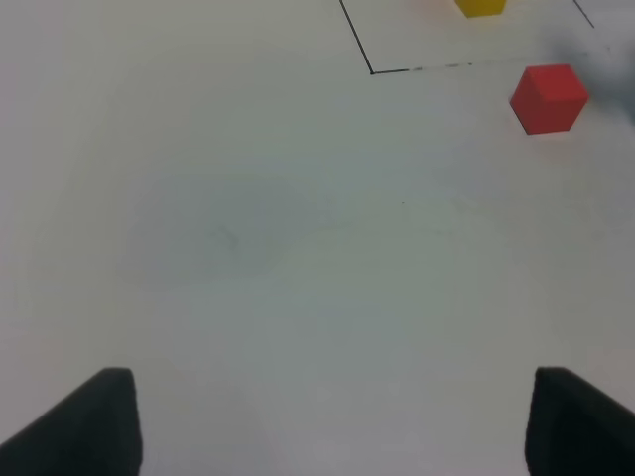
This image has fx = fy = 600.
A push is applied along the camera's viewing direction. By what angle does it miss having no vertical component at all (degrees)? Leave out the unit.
55
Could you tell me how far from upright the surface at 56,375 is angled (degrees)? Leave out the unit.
90
